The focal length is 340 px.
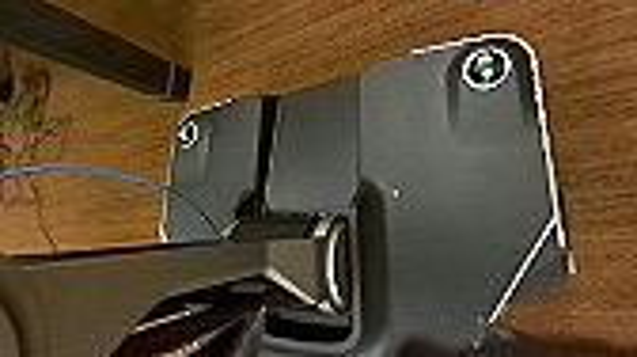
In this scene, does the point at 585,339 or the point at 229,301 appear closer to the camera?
the point at 229,301

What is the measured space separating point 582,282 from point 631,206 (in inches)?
5.56

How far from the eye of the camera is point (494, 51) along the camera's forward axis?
43.0cm

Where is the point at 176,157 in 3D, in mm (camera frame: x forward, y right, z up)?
(695, -288, 43)

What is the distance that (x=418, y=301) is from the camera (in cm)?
42.0

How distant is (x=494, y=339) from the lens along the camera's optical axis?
0.378 feet

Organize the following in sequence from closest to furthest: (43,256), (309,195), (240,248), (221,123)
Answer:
(43,256), (240,248), (309,195), (221,123)

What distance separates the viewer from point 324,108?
0.607m

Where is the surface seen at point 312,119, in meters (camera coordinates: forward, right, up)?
(0.610, -0.009, 0.105)

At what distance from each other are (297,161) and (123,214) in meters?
0.845

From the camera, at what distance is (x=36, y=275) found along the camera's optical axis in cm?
15.3

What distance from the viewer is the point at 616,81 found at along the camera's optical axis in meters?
0.556

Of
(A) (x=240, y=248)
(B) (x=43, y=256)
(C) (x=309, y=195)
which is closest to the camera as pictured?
(B) (x=43, y=256)

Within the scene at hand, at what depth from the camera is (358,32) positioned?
2.617 feet

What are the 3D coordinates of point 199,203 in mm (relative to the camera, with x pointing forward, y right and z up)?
(640, -222, -46)

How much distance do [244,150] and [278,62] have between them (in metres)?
0.380

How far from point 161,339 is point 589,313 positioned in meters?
0.635

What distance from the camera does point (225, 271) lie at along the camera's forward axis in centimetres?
28.0

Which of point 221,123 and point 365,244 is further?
point 221,123

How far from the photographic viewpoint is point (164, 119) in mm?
1086

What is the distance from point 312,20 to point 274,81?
17.8 cm

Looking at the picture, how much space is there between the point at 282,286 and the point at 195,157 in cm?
39.2

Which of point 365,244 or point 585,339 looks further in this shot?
point 585,339
